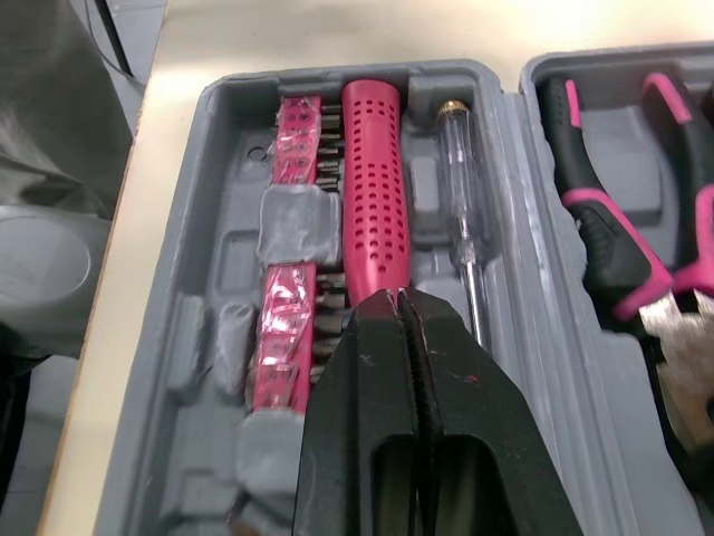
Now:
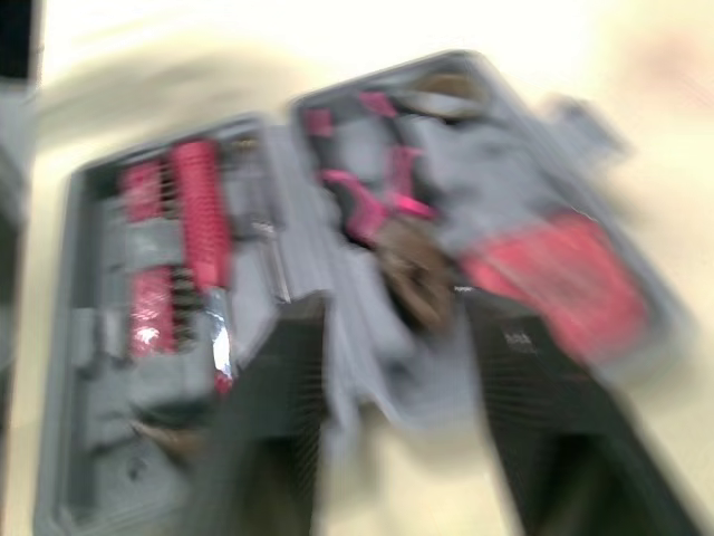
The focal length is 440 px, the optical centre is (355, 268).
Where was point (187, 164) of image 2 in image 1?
[364, 116]
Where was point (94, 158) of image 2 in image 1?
[237, 73]
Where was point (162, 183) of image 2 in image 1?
[323, 133]
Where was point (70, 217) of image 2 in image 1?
[195, 151]
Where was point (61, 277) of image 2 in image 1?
[170, 237]
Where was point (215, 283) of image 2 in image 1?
hidden
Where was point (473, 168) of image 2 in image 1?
out of view
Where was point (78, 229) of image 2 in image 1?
[202, 171]
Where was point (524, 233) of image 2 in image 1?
out of view
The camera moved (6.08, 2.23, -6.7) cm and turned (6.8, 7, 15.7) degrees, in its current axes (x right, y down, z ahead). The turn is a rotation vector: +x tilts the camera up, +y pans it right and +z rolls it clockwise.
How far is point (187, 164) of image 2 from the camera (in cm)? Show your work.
In image 1: (364, 116)
Lens distortion: small
Without the rotation = (364, 116) rotated by (-6.8, -7, -15.7) degrees = (278, 181)
Disparity in x = 278 − 187 = 91 px
Pixels from centre = 278 − 355 = -77 px
Depth = (focal length × move right − pixels from centre × move ahead) ÷ disparity = (440 × 6.08 − (-77) × (-6.7)) ÷ 91 = (2675.2 − 515.9) ÷ 91 = 2159.3 ÷ 91 = 23.7 cm
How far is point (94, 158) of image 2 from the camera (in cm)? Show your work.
In image 1: (237, 73)
Lens distortion: small
Without the rotation = (237, 73) rotated by (-6.8, -7, -15.7) degrees = (141, 171)
Disparity in x = 141 − 94 = 47 px
Pixels from centre = 141 − 355 = -214 px
Depth = (focal length × move right − pixels from centre × move ahead) ÷ disparity = (440 × 6.08 − (-214) × (-6.7)) ÷ 47 = (2675.2 − 1433.8) ÷ 47 = 1241.4 ÷ 47 = 26.4 cm
